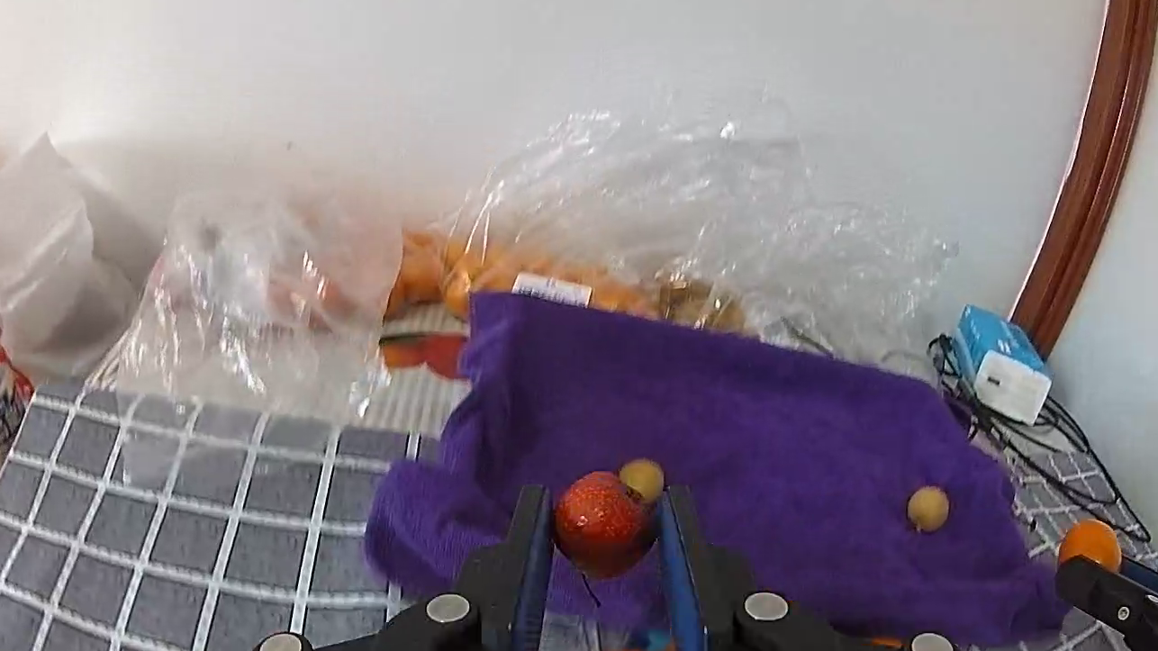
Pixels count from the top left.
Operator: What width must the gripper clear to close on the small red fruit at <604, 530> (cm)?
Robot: 1.8 cm
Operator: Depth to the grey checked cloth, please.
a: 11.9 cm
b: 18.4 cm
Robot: b: 18.4 cm
